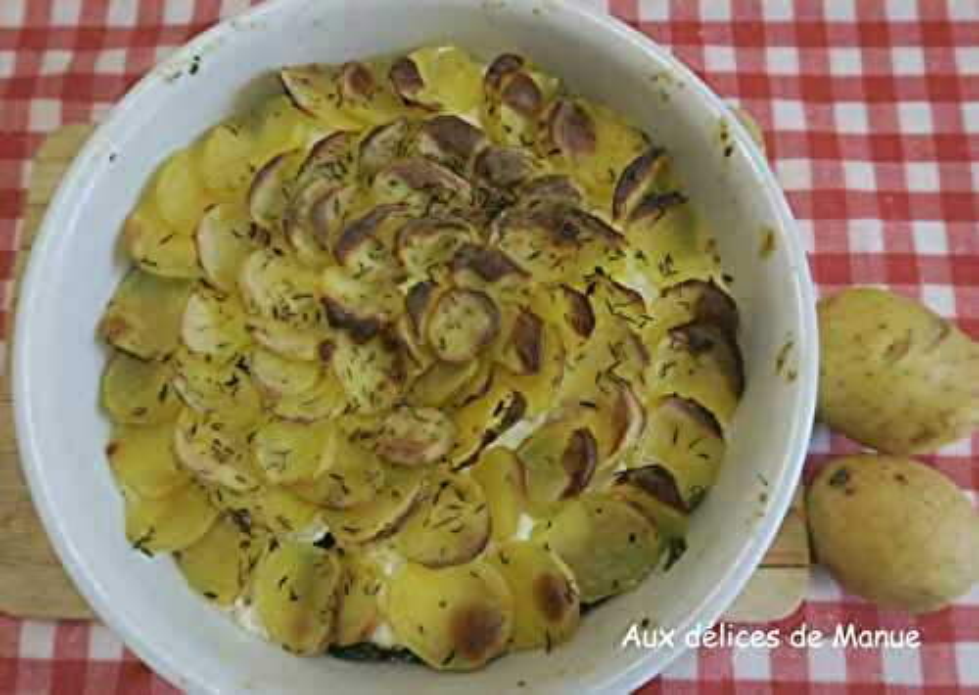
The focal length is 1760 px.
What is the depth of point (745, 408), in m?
0.646
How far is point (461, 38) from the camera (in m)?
0.680
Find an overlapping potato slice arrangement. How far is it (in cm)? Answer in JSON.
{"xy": [418, 359], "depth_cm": 61.0}
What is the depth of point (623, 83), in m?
0.667
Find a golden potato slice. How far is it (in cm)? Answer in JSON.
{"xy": [451, 613], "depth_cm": 61.7}
